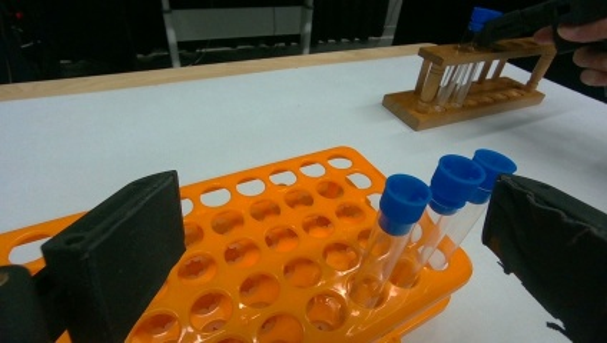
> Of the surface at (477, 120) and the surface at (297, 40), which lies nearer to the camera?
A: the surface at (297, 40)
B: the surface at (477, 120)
B
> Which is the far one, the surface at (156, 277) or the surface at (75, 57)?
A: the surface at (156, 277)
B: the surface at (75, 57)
B
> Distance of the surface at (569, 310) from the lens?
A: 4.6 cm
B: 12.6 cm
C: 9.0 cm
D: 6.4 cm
D
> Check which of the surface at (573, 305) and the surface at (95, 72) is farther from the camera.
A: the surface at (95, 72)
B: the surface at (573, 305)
A
